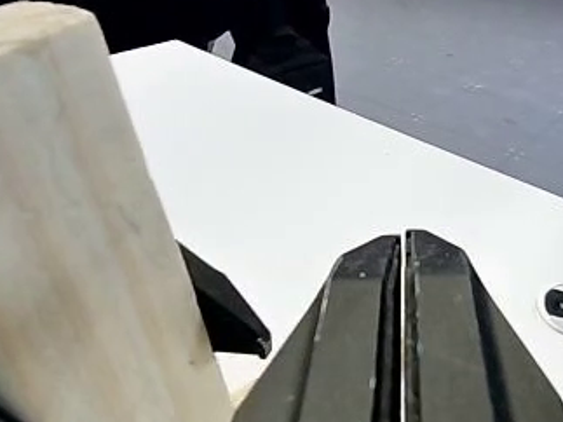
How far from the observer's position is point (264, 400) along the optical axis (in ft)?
0.215

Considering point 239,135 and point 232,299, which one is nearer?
point 232,299

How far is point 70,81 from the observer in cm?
11.6

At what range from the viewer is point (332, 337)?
6.9cm

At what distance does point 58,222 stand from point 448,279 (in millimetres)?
82

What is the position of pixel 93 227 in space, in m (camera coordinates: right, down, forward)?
(-0.039, 0.004, 0.125)

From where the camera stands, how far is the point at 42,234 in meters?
0.116

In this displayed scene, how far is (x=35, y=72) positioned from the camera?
111 mm

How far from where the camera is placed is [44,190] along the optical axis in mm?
115

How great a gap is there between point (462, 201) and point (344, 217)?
0.113m

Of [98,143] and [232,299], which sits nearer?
[98,143]

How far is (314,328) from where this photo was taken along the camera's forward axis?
0.071 m

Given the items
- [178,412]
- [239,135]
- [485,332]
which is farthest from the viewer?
[239,135]

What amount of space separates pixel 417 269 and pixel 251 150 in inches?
19.83

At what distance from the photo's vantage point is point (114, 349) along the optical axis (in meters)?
0.133

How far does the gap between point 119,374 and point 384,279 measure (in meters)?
0.082

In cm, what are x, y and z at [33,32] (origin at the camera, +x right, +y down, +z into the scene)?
(-4.5, -3.3, 11.2)

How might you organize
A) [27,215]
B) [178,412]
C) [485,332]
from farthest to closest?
[178,412]
[27,215]
[485,332]

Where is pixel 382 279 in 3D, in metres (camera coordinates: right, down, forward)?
(0.015, 0.010, 0.078)

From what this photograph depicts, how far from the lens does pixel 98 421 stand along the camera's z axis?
0.132 meters

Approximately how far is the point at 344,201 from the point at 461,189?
0.374ft

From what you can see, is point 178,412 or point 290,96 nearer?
point 178,412

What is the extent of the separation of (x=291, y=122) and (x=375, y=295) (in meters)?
0.559
